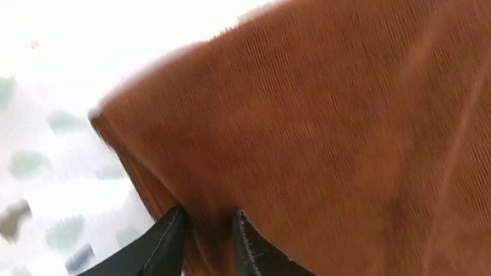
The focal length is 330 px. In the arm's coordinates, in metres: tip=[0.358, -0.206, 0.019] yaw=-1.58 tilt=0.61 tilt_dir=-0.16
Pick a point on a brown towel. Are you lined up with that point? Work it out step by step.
Brown towel: pixel (332, 118)
Where the gripper would land if lowered vertically: (207, 215)
Gap right in the picture ~ 0.056 m
Gap up in the picture ~ 0.043 m
Picture right, in the arm's axes = (cos(yaw), sin(yaw)) = (cos(-1.58), sin(-1.58)) = (-0.009, -1.000)
Picture up, in the arm's axes = (-sin(yaw), cos(yaw)) = (1.000, -0.009)
Move = gap right * picture right + gap up * picture up = 0.056 * (-0.009, -1.000) + 0.043 * (1.000, -0.009) = (0.042, -0.056) m
Target = tip + move = (0.358, -0.206) + (0.042, -0.056) = (0.400, -0.262) m
Length of the move = sqrt(0.042**2 + (-0.056)**2) = 0.070 m
Lined up (within 0.02 m)? 0.070 >= 0.02, so no
